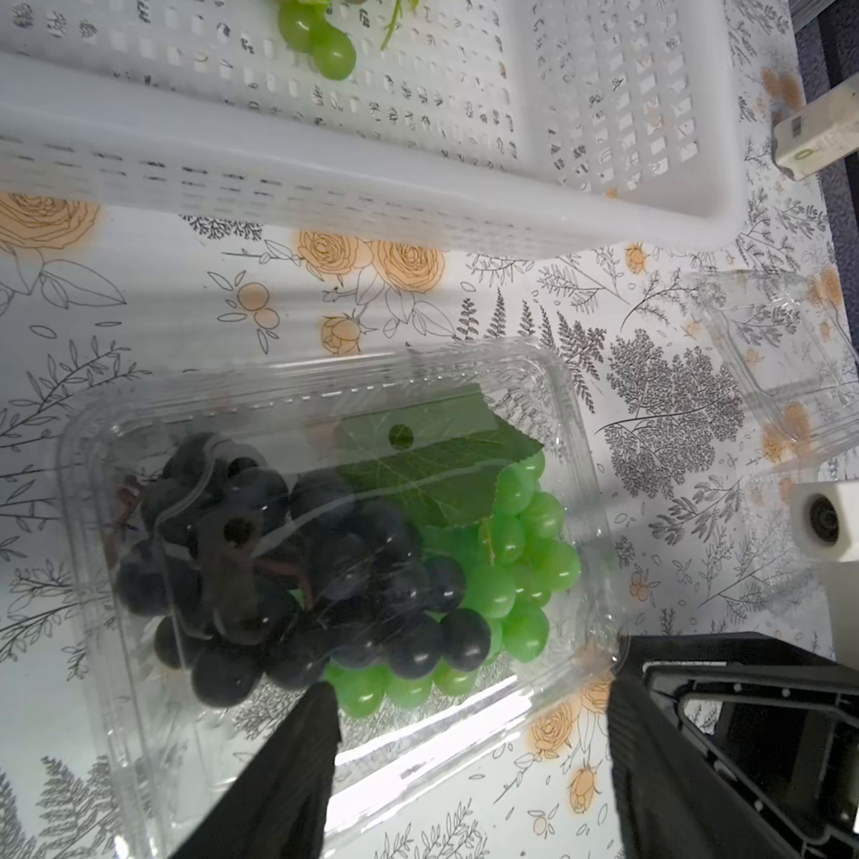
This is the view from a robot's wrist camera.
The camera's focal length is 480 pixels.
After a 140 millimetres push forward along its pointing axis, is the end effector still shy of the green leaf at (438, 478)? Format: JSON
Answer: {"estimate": false}
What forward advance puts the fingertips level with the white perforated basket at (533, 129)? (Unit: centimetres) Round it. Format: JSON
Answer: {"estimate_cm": 27}
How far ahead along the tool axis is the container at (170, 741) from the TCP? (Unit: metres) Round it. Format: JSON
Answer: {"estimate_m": 0.04}
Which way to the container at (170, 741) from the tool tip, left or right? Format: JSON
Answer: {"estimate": "left"}
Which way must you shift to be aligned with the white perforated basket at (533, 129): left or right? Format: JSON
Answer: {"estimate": "right"}
